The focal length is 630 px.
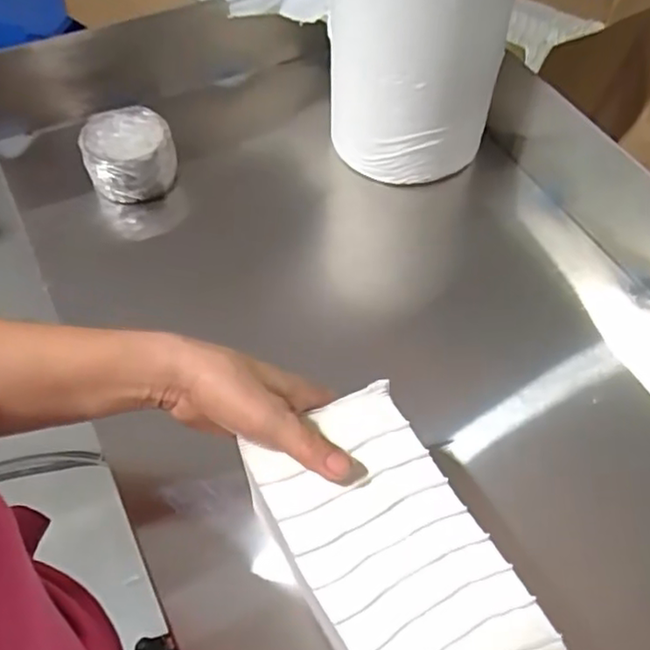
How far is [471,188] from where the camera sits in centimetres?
68.1

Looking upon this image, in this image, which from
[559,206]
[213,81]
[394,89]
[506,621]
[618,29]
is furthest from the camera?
[618,29]

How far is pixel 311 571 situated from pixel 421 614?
0.212 feet

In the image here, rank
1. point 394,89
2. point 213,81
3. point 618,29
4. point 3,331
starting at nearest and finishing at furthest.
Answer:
point 3,331 < point 394,89 < point 213,81 < point 618,29

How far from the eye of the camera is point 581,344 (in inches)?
25.47

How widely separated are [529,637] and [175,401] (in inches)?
9.44

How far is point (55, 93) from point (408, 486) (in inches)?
24.89

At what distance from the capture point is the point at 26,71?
72.1 cm

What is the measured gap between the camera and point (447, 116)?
598 mm

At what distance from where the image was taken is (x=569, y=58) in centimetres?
123.3

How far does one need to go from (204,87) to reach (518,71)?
13.99 inches

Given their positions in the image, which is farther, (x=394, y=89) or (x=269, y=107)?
(x=269, y=107)

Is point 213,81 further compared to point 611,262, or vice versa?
point 213,81

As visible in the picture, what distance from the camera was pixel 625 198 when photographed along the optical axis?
22.84 inches

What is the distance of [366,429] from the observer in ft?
1.315

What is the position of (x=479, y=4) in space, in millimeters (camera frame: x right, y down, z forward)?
(126, -260, 516)

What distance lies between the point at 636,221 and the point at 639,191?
1.18 inches

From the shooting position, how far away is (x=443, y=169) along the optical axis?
2.178 ft

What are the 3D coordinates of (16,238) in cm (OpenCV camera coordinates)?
(-85.9, -24.0, 180.1)

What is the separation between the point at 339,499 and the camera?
376 millimetres

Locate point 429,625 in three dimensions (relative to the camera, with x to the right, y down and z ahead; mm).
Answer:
(57, 163, 338)

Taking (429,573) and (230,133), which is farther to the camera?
(230,133)

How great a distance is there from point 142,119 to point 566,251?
44.7 centimetres
